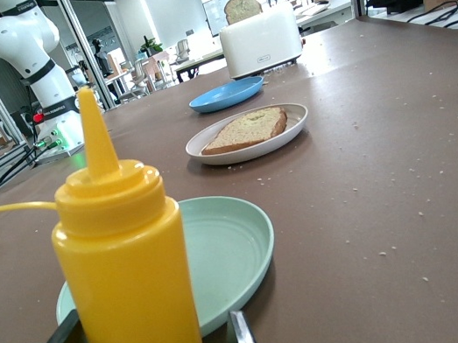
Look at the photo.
Should I tell a person facing the camera to turn to their right from the yellow squeeze bottle at pixel 116,235 to find the bread at pixel 261,125?
Answer: No.
After mirroring the image top-to-bottom, on which side of the gripper, right or left, would the bread at pixel 261,125 sit?
Answer: Right.
By the rule that equal-sized things look smaller with distance, which of two equal-sized objects at these positions would seem largest, the yellow squeeze bottle at pixel 116,235 or the bread at pixel 261,125?
Answer: The yellow squeeze bottle.
Judging sizes from this photo as if everything were the same distance away, would you overestimate or underestimate the size of the yellow squeeze bottle at pixel 116,235 relative to the bread at pixel 261,125?
Answer: Overestimate.
Which is nearer to bumping into the bottom border of the picture: the yellow squeeze bottle at pixel 116,235 or the bread at pixel 261,125?
Answer: The yellow squeeze bottle.
